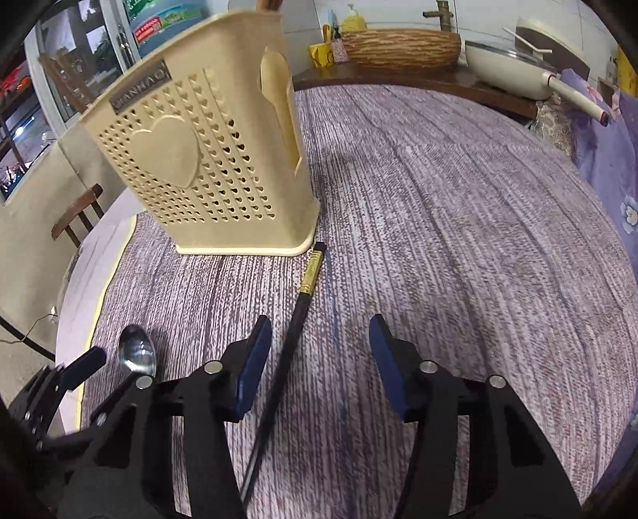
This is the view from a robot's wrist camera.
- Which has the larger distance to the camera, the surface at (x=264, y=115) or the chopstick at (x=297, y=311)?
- the chopstick at (x=297, y=311)
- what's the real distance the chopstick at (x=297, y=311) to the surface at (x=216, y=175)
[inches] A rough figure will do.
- 4 in
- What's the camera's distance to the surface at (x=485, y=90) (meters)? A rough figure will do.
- 0.39 m
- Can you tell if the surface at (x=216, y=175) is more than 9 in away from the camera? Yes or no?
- no
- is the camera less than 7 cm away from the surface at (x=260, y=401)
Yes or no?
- no
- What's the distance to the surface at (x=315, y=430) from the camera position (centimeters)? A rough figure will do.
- 10 cm
